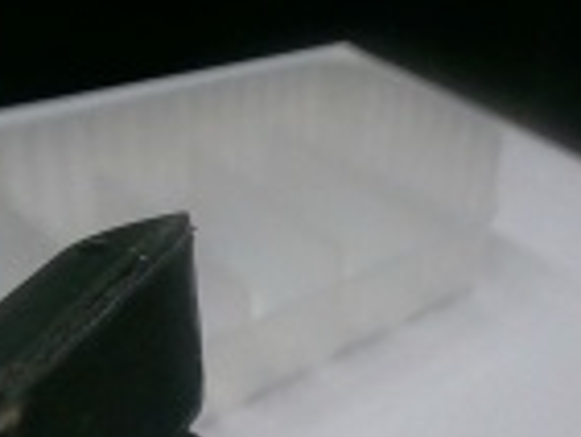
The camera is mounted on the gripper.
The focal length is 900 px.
**Question:** I want to know how far pixel column 459, row 356 is from the camera.
**Answer:** roughly 442 millimeters

**Question:** Please tell me the depth of the tray at column 249, row 191 as seen from the camera.
**Answer:** roughly 450 millimeters

**Question:** What's the camera's distance to pixel column 426, row 340?
**Answer:** roughly 453 millimeters

**Question:** What distance separates the tray at column 249, row 191 from pixel column 508, row 335?
**Answer:** roughly 151 millimeters

**Question:** Does the camera see pixel column 533, row 150 from a shorter distance than pixel column 508, row 335? Yes or no?
**Answer:** no

**Question:** Which one is closer up, pixel column 442, row 237 or pixel column 92, row 257?
**Answer:** pixel column 92, row 257

